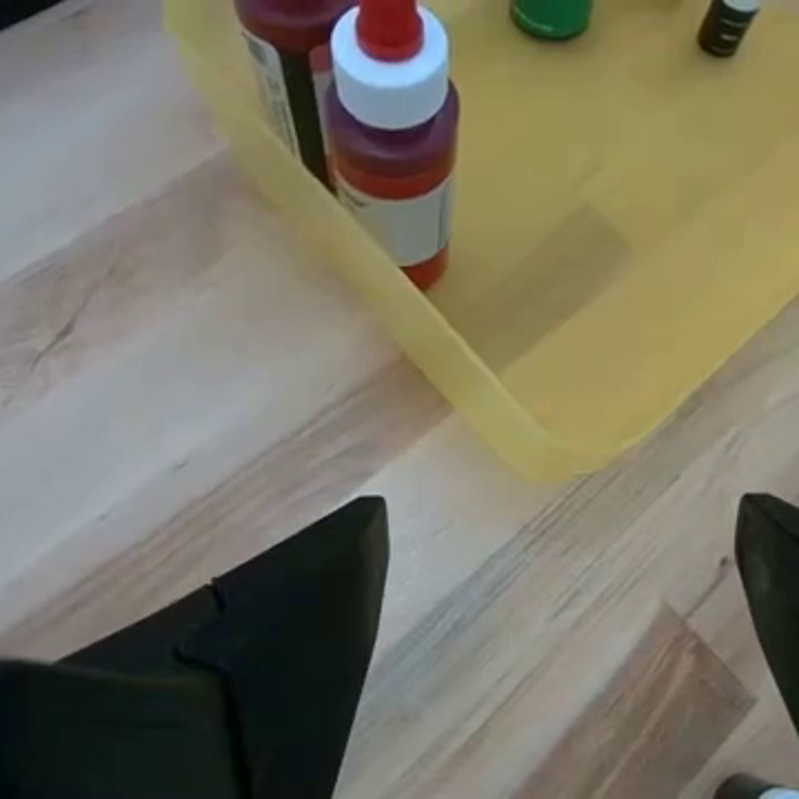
> What translation of the gripper, in its own frame, lands the fingertips on the small bottle located at [391, 100]? [cm] A rough figure will do. Digits only. Count right and up and forward as positive.
[-4, +7, +8]
> How far would my fingertips travel in a straight line to get to the tiny dark food coloring bottle located at [726, 32]? [cm] A rough figure will do. Digits only.
27
